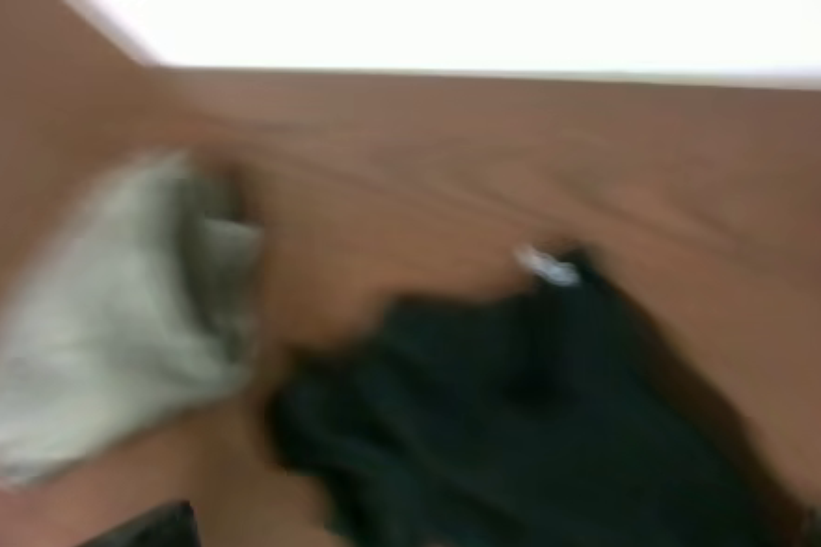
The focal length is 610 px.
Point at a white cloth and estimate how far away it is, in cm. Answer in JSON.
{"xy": [120, 337], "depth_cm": 53.3}
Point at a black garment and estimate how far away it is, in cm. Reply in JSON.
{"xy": [488, 436], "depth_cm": 40.3}
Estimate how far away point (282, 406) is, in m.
0.497
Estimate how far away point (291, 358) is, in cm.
51.4
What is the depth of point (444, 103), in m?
0.558
